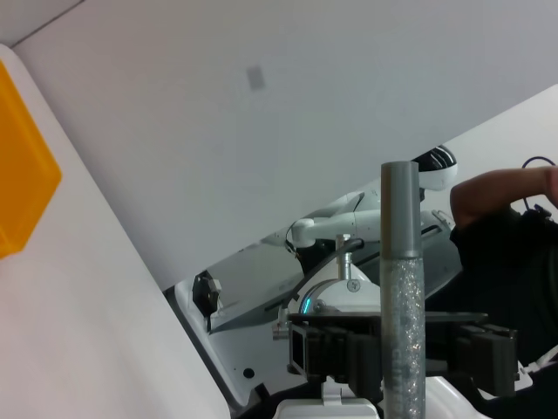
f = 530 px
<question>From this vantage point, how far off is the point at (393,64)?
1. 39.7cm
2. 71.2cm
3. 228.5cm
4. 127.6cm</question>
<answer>2. 71.2cm</answer>
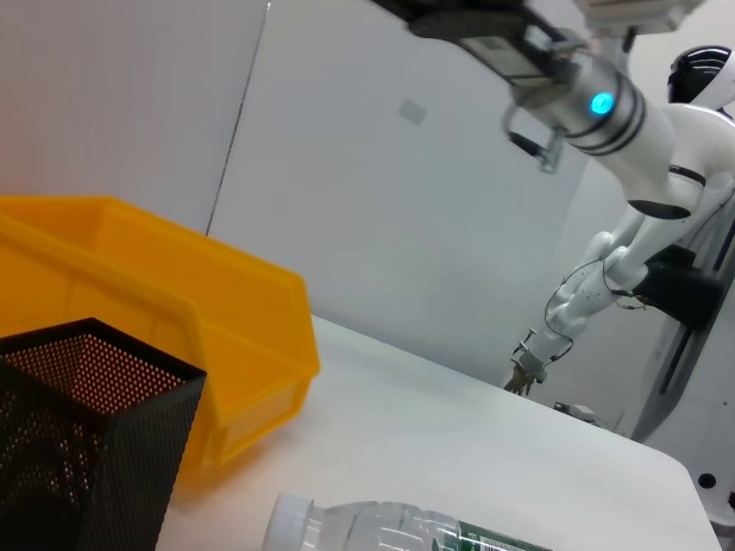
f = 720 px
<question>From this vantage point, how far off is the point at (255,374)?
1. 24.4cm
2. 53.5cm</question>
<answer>2. 53.5cm</answer>
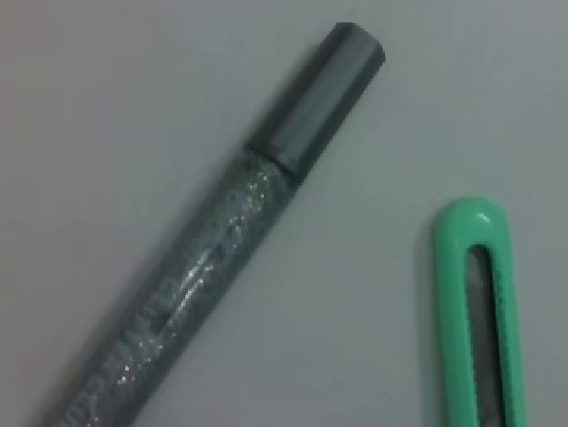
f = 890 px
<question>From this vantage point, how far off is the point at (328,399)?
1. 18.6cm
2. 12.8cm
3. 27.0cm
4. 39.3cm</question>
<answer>1. 18.6cm</answer>
